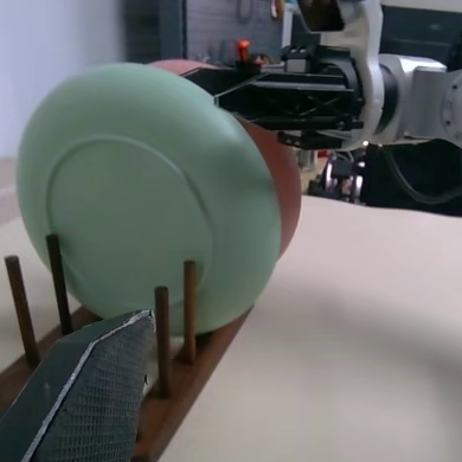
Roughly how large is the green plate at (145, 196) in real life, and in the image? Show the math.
Real span: about 18.1 cm
Opposite edges: (55, 89), (242, 311)
Apparent span = sqrt((242 - 55)^2 + (311 - 89)^2) = 290 px
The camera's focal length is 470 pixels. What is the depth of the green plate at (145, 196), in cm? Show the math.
Distance from the camera = focal length * real span / apparent span = 470 * 18.1 / 290 = 29.3 cm
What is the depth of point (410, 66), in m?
0.321
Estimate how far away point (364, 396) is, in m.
0.335
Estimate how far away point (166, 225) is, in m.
0.291
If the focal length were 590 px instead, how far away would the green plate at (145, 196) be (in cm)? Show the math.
Distance from the camera = focal length * real span / apparent span = 590 * 18.1 / 290 = 36.8 cm
